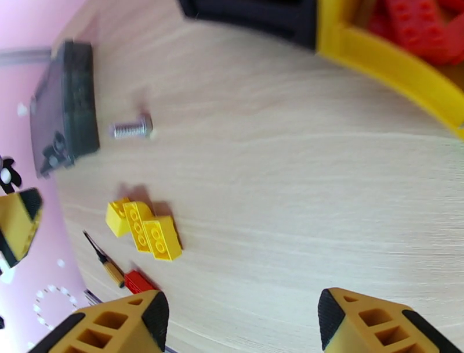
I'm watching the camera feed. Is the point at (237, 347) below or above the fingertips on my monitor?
The point at (237, 347) appears below the fingertips in the shot.
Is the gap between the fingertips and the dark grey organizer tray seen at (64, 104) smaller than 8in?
no
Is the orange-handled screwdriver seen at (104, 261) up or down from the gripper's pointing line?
Move down.
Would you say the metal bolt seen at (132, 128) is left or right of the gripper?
Looks like left.
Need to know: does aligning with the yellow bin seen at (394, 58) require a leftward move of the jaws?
no
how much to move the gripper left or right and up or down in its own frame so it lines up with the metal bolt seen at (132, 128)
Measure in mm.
Move 115mm to the left and 27mm up.
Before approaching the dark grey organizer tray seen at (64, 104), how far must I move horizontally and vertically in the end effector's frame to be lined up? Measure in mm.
It's 253mm to the left and 62mm up.
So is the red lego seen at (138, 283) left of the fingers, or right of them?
Left, judging by the image.
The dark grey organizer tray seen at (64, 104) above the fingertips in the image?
Yes.
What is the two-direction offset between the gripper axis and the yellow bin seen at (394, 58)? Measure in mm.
The gripper should go 83mm to the right and 100mm up.
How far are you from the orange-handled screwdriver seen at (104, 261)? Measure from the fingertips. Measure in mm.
The orange-handled screwdriver seen at (104, 261) is 403mm away.
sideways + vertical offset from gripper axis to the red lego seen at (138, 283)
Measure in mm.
The in-plane displacement from the gripper axis to the red lego seen at (138, 283) amounts to 154mm to the left and 199mm down.
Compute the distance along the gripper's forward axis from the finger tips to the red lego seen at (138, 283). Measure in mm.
The red lego seen at (138, 283): 160mm.
